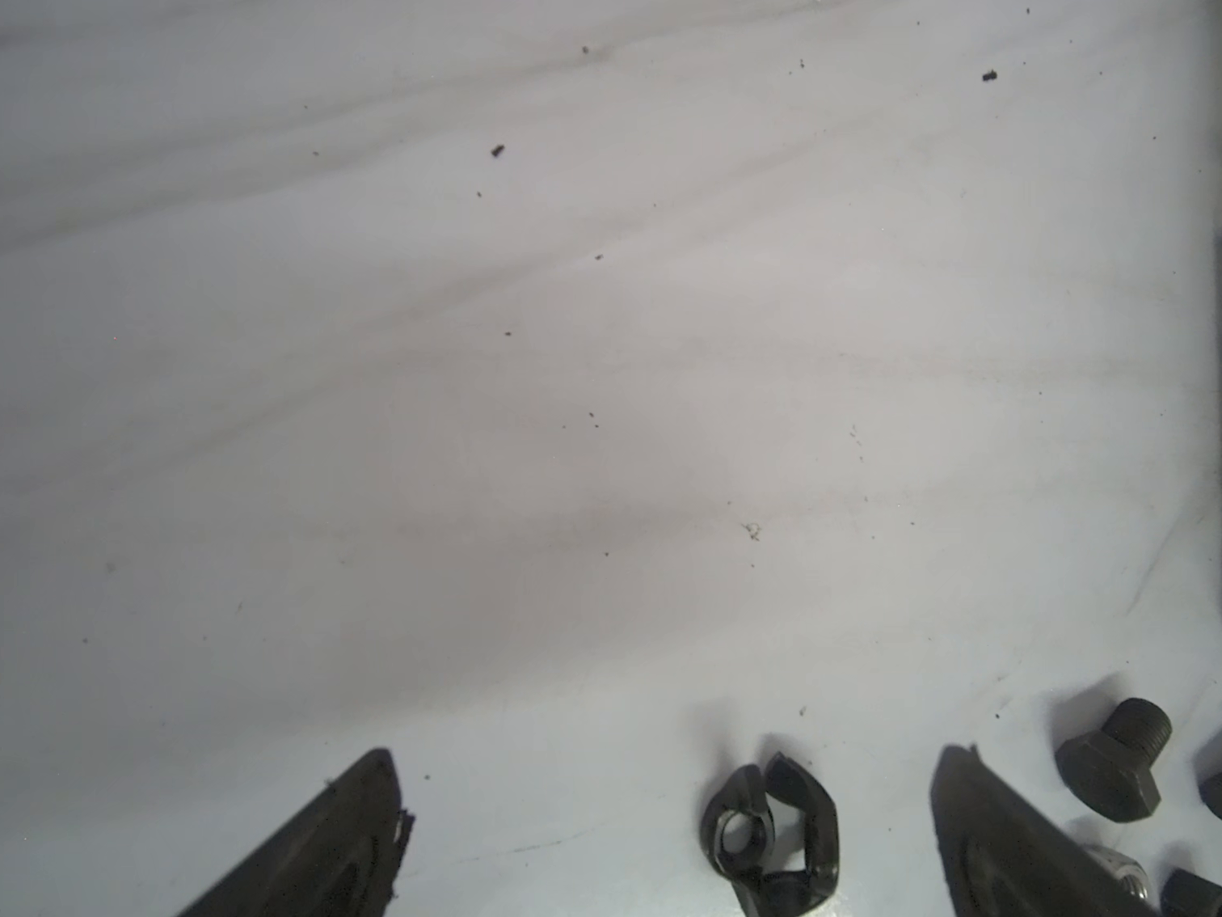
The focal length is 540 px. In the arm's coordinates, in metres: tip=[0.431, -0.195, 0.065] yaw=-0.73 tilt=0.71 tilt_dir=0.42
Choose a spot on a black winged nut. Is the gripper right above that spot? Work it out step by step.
Black winged nut: at (769, 840)
Where the gripper would land: (605, 711)
Error right in the image: about 0.045 m
Error up in the image: about -0.034 m
Image right, in the arm's axes = (cos(yaw), sin(yaw)) = (cos(-0.73), sin(-0.73)) = (0.745, -0.667)
Image up, in the arm's axes = (-sin(yaw), cos(yaw)) = (0.667, 0.745)
Move = error right * image right + error up * image up = 0.045 * (0.745, -0.667) + (-0.034) * (0.667, 0.745) = (0.011, -0.055) m
Goal = tip + move = (0.431, -0.195) + (0.011, -0.055) = (0.442, -0.250) m
Length of the move = sqrt(0.011^2 + (-0.055)^2) = 0.056 m
Lined up (within 0.02 m)? 0.056 >= 0.02, so no
